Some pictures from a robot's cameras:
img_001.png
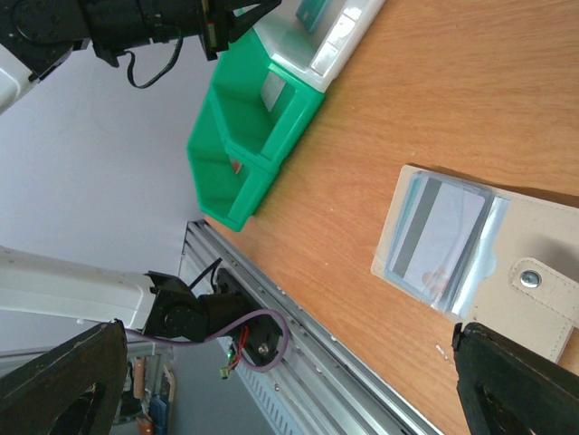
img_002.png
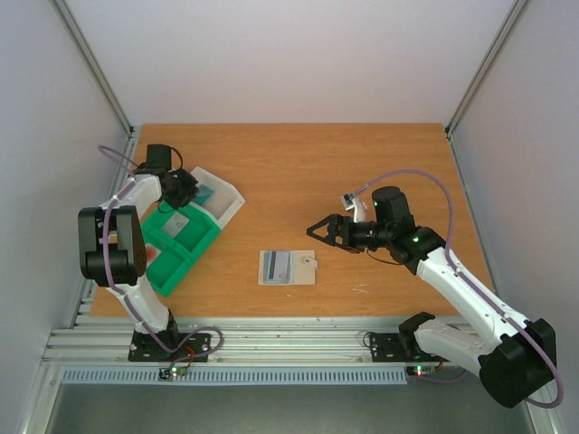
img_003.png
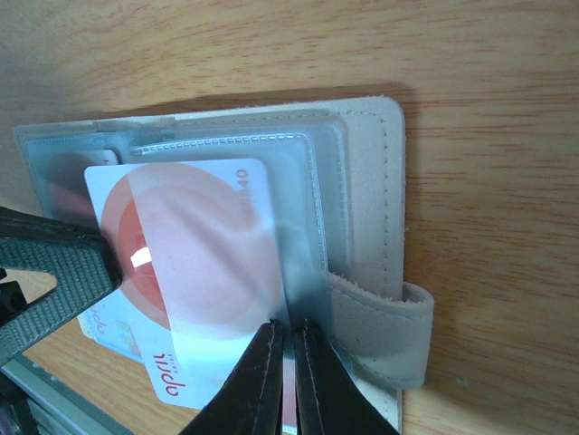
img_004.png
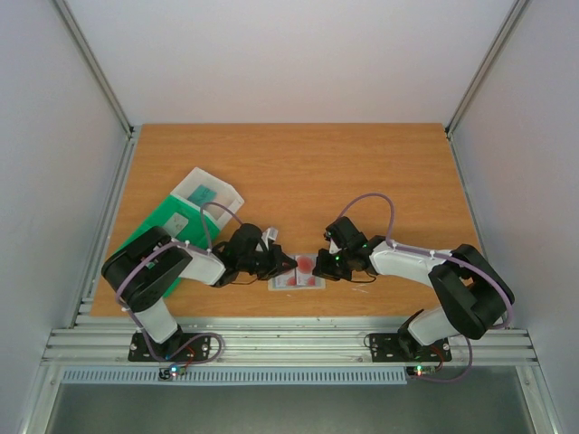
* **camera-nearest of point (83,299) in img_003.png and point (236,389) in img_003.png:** point (236,389) in img_003.png
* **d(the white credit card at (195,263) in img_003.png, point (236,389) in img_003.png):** 3.9 cm
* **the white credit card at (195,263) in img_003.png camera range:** 9.3 cm
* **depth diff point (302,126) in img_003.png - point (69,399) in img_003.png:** -19.2 cm
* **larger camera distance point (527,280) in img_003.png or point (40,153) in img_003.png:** point (40,153) in img_003.png
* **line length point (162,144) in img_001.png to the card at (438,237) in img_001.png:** 58.8 cm
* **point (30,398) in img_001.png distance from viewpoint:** 6.1 cm
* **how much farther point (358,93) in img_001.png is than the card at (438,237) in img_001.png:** 10.4 cm
